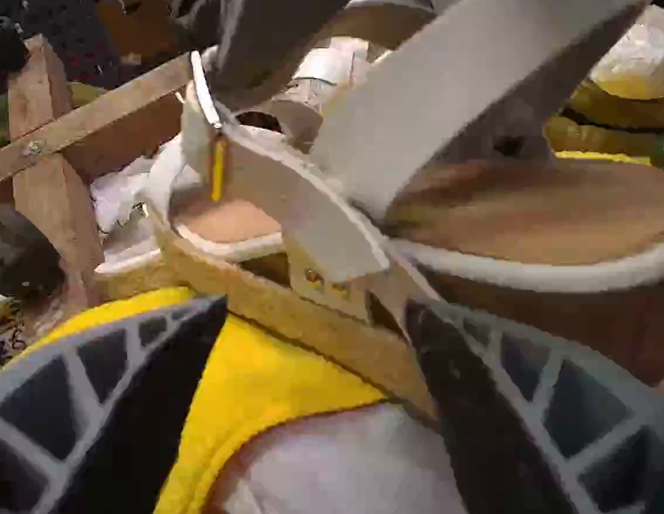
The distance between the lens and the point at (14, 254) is 274 mm.
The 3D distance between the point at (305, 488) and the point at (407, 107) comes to 102 mm.
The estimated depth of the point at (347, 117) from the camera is 121 mm.
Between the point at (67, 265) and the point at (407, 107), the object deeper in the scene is the point at (67, 265).
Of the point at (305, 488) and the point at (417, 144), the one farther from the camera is the point at (305, 488).
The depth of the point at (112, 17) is 2057 mm.
